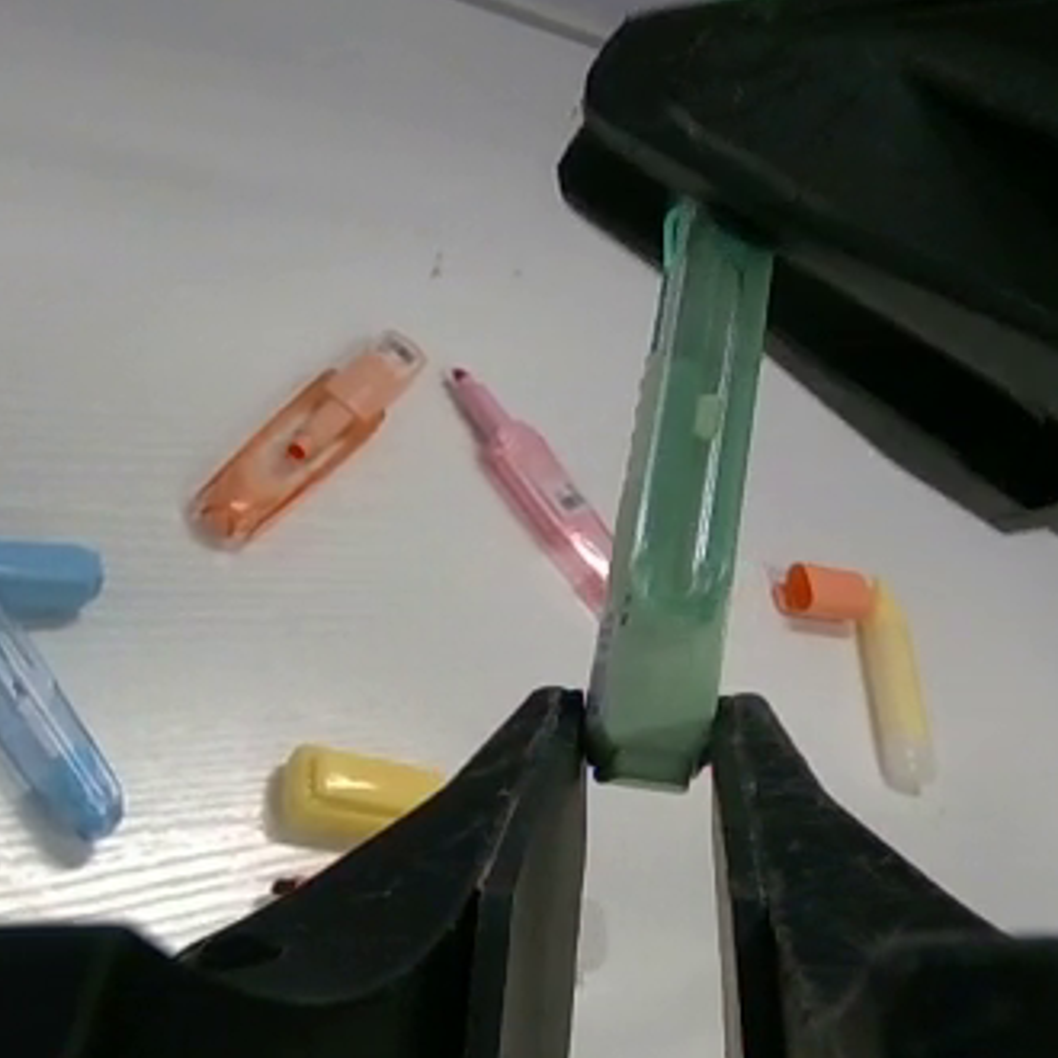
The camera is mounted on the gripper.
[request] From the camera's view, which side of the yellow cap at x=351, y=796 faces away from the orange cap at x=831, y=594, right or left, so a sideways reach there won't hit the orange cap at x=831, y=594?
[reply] Left
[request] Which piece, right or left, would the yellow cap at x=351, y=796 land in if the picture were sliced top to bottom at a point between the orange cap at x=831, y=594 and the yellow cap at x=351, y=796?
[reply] Left
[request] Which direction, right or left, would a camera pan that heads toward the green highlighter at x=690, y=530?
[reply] Right
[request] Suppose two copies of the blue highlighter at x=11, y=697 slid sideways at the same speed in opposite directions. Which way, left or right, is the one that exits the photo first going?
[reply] Left
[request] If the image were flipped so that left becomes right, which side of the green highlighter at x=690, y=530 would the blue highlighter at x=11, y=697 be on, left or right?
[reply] Right
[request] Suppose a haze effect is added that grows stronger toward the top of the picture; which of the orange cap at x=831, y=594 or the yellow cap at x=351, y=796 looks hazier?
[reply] The orange cap
